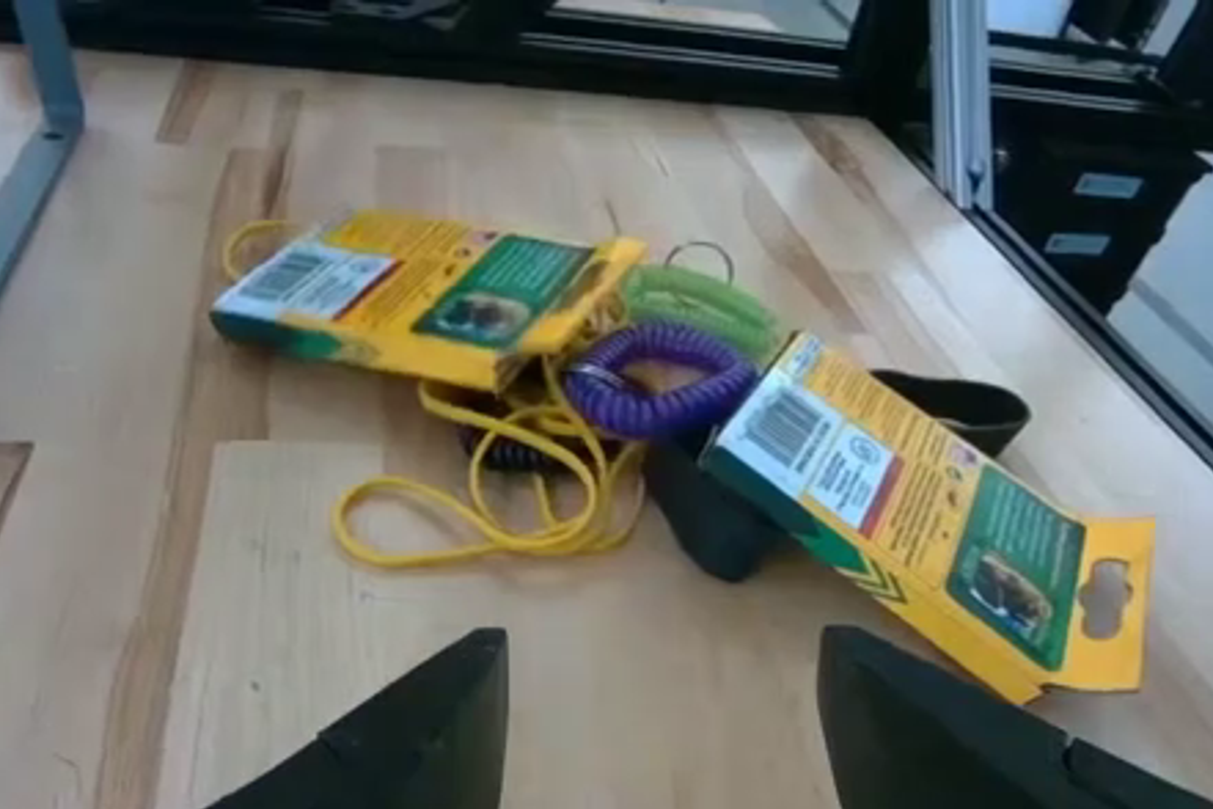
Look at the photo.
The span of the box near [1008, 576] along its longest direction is 11.1 centimeters.
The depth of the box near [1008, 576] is 22.3 centimeters.
